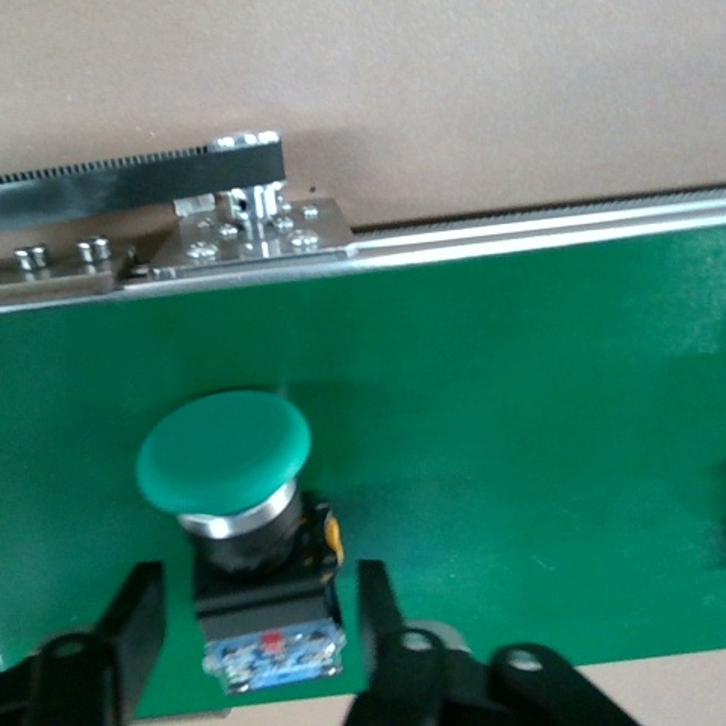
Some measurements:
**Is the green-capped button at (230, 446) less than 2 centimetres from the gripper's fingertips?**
No.

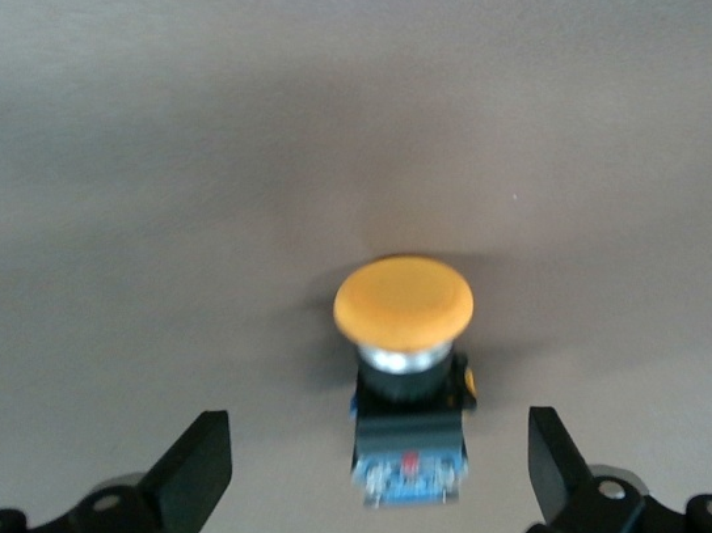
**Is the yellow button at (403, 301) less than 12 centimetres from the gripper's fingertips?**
Yes.

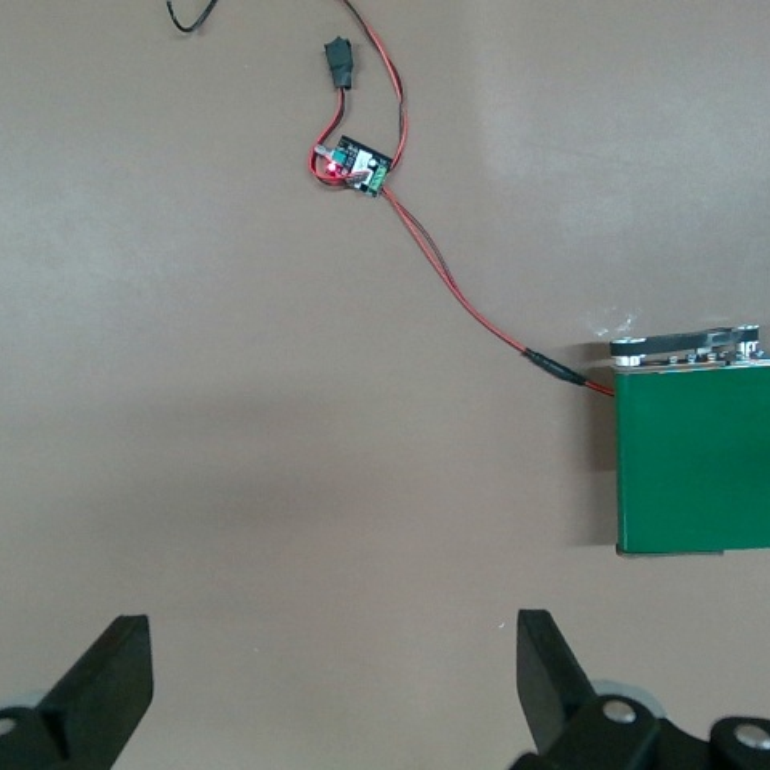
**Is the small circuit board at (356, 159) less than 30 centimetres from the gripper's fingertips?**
No.

